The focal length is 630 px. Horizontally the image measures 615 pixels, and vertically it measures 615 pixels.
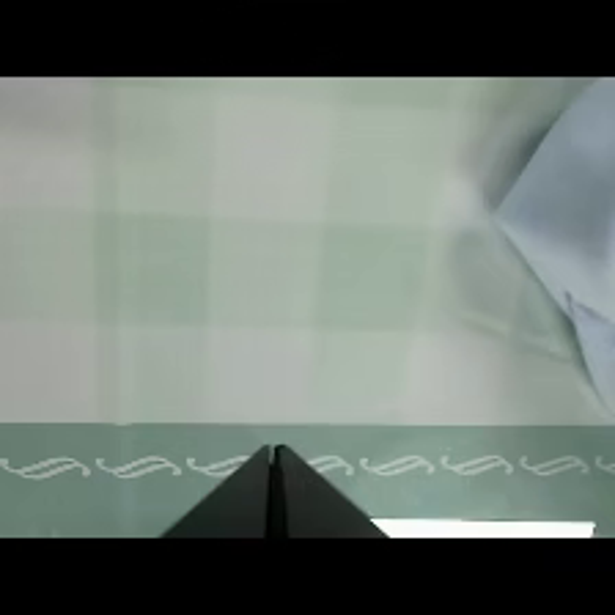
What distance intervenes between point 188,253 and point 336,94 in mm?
81

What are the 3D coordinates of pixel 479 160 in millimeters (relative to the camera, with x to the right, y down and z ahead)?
(83, -71, 247)

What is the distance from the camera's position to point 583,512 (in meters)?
0.319

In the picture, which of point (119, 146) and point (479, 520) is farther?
point (479, 520)

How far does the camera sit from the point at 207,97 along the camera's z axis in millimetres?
225

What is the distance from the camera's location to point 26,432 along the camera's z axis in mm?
262

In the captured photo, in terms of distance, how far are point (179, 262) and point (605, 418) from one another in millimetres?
215

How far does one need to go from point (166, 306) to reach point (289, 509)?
0.119 m

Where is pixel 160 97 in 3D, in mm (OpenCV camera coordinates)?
(-38, -86, 223)

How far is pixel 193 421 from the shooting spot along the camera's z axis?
270mm

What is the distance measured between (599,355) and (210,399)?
17.7 cm

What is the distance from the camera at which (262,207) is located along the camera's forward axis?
24.1cm

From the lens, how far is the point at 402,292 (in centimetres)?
26.3

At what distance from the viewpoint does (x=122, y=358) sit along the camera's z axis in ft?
0.836

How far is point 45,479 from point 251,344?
10.6 centimetres

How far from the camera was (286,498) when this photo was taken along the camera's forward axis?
158 mm

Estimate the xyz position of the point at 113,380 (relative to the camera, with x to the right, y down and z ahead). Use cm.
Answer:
(-6.3, 1.6, 25.8)

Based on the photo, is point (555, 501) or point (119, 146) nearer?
point (119, 146)

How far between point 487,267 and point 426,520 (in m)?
0.126

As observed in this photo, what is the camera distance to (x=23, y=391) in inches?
9.96
